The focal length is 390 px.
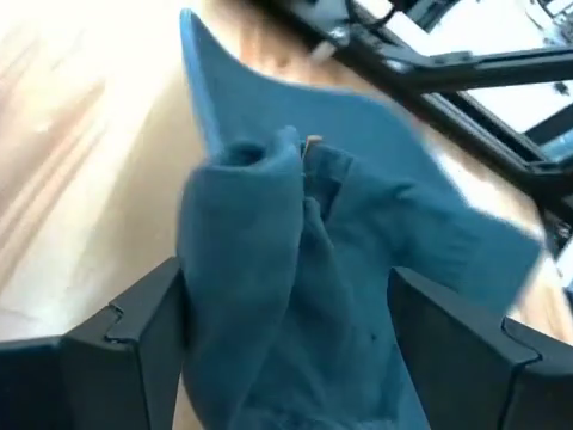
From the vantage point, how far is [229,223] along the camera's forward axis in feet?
0.303

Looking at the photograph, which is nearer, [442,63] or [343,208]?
[343,208]

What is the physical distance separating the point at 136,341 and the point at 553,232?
484mm

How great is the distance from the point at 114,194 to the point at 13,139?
0.143ft

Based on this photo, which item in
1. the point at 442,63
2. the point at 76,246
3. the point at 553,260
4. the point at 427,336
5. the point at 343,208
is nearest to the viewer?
the point at 427,336

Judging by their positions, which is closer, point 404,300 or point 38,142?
point 404,300

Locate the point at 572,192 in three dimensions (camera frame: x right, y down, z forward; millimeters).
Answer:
(308, -24, 418)

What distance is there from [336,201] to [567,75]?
0.850ft

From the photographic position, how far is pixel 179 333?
0.295 ft

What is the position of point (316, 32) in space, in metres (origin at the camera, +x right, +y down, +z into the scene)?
(0.022, -0.135, 0.287)

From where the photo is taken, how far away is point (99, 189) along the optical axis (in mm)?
162

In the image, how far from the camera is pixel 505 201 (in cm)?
39.8

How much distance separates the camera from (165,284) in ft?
0.266

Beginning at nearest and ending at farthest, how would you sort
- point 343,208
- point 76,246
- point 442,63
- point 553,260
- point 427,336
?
point 427,336 < point 76,246 < point 343,208 < point 442,63 < point 553,260

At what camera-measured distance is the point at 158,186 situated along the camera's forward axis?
179mm

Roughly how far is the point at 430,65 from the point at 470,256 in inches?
8.25

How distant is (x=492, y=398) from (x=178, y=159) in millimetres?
167

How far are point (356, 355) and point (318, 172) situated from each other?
0.081 metres

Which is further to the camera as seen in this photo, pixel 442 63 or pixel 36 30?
pixel 442 63

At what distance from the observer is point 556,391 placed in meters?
0.049

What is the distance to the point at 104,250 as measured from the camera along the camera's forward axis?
0.151 metres

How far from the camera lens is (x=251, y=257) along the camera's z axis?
0.097 meters

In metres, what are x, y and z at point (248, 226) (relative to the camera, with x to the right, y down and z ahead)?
(-0.009, 0.003, 0.095)
